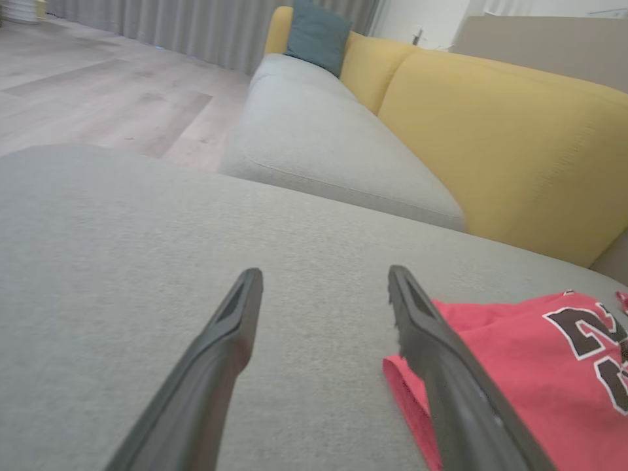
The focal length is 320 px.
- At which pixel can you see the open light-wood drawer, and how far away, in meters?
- not found
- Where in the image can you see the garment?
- (533, 366)
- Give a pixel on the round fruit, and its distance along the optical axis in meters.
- round fruit not found
